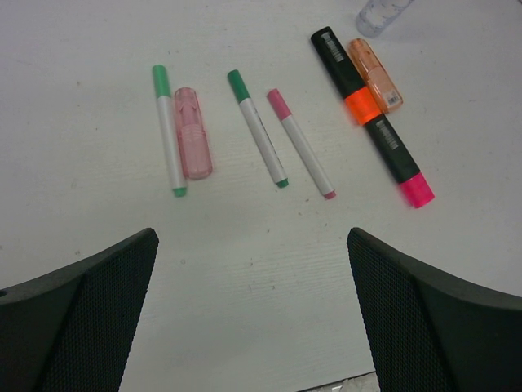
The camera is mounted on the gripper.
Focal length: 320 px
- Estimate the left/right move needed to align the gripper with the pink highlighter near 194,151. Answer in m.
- 0.056 metres to the left
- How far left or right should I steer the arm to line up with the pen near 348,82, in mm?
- 93 millimetres to the right
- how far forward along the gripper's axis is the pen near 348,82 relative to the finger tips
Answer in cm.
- About 22.0 centimetres
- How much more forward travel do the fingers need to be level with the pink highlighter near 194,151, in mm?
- About 146 millimetres
